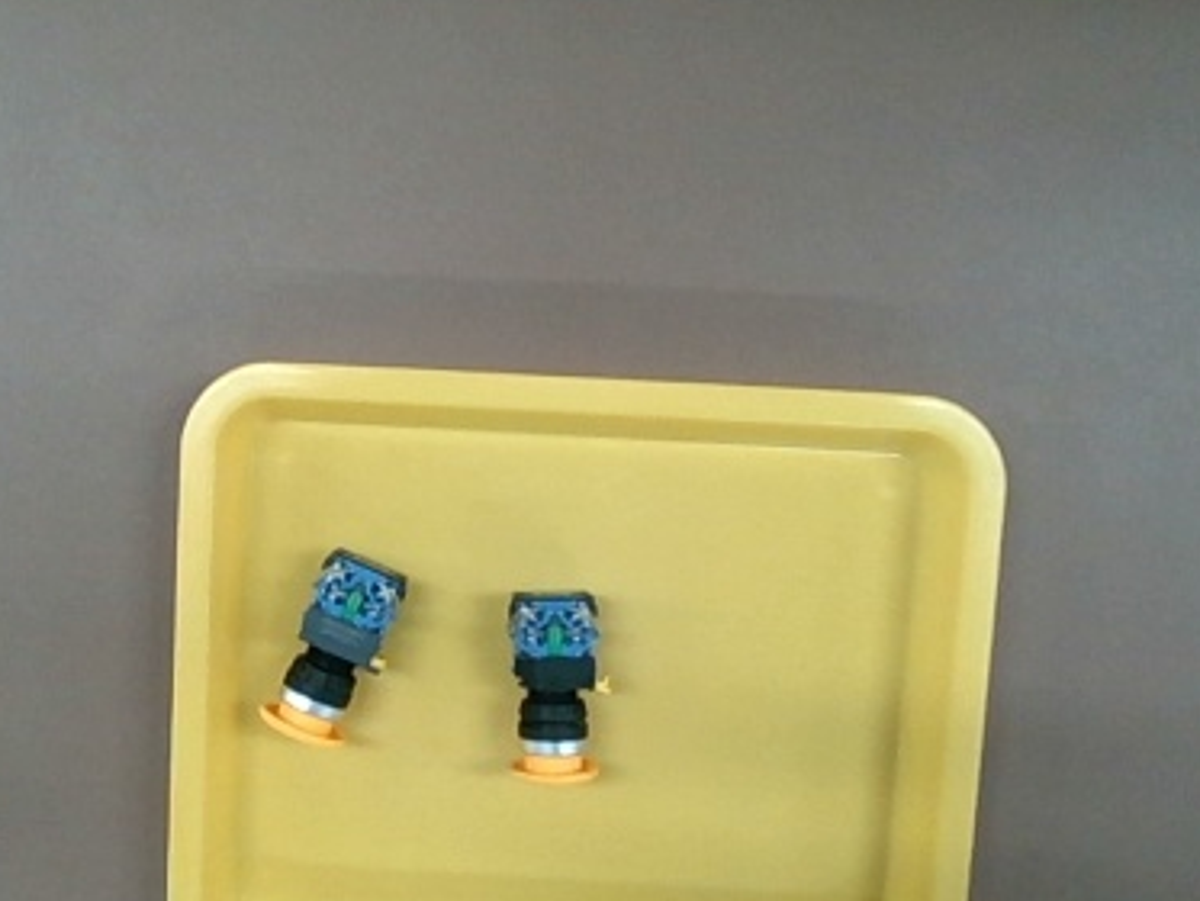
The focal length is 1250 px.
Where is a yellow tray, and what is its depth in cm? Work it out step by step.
Pixel: (783, 548)
Opposite edges: (175, 671), (982, 716)
Size in pixels = √((982 - 175)² + (716 - 671)²) = 808 px
Physical size ≈ 33.1 cm
Distance from the camera = focal length × physical size / size in pixels = 1250 × 33.1 / 808 = 51.2 cm
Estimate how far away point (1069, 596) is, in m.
0.526
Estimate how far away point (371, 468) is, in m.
0.533
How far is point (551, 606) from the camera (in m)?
0.510
